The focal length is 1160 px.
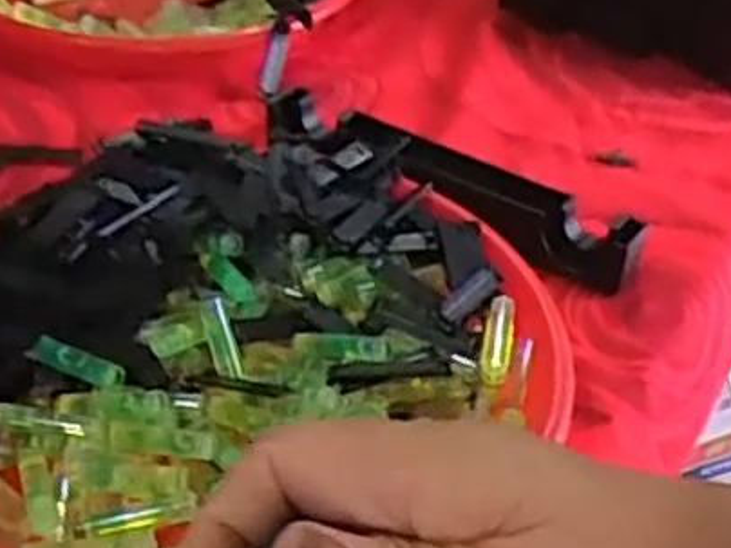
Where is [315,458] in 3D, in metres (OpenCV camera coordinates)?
(-0.011, 0.040, 0.253)

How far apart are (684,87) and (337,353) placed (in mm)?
322

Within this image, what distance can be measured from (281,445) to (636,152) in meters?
0.414

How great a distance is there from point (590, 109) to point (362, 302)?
250 mm

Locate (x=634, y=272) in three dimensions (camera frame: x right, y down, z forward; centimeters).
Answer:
(12.3, -0.1, 52.5)

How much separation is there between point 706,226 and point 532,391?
17.7 centimetres

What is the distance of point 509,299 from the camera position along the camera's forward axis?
466 mm

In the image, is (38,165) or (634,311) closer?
(634,311)

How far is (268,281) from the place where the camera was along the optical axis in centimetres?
46.9

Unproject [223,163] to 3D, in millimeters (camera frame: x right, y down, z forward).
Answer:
(-61, -47, 501)

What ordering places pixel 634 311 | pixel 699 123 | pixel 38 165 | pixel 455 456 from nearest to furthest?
pixel 455 456, pixel 634 311, pixel 38 165, pixel 699 123

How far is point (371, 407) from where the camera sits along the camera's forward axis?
0.435 metres

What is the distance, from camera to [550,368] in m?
0.448

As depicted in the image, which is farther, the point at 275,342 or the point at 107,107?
the point at 107,107

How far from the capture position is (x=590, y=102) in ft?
2.151

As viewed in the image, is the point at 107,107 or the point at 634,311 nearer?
the point at 634,311

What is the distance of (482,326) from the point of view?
45.8 centimetres

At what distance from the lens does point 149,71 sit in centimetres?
63.9

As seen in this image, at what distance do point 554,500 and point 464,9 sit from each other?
0.585m

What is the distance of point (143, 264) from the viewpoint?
451 mm

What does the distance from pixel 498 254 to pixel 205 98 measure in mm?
233

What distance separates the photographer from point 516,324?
45.9cm

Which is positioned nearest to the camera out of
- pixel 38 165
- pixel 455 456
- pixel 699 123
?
pixel 455 456
